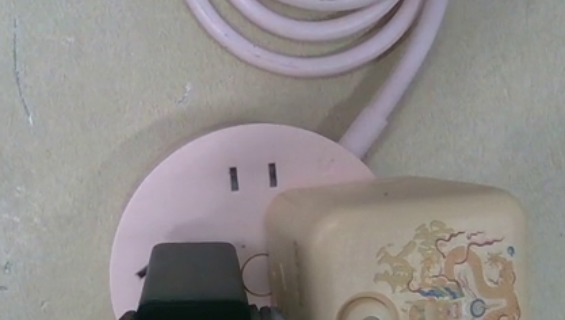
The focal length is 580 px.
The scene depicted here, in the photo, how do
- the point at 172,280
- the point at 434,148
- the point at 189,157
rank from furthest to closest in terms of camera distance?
the point at 434,148 > the point at 189,157 > the point at 172,280

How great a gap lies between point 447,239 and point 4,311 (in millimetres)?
159

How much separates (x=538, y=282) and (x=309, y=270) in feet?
0.473

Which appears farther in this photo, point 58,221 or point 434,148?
point 434,148

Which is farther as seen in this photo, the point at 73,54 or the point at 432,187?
the point at 73,54

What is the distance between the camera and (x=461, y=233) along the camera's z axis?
139 millimetres

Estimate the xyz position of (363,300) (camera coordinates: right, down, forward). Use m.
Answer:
(0.019, 0.033, 0.135)

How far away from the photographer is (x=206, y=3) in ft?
0.690

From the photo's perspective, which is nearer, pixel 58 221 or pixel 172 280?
pixel 172 280

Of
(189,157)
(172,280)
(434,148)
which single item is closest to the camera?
(172,280)

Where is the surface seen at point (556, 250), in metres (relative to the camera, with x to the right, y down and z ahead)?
(0.112, 0.037, 0.244)

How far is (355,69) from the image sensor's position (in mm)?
225

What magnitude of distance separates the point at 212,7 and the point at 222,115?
3.8 cm

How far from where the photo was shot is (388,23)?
0.222 meters

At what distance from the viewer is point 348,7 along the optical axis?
217mm

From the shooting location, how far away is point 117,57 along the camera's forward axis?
20.7 centimetres

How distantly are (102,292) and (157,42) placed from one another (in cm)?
9.3

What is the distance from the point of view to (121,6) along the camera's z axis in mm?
207

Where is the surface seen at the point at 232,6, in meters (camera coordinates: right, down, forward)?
(-0.019, -0.055, 0.216)

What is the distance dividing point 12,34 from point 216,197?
0.296 ft

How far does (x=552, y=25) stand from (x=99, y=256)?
19.4 cm

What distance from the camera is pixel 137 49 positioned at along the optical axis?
20.8 centimetres

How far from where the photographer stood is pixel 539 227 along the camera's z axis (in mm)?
242
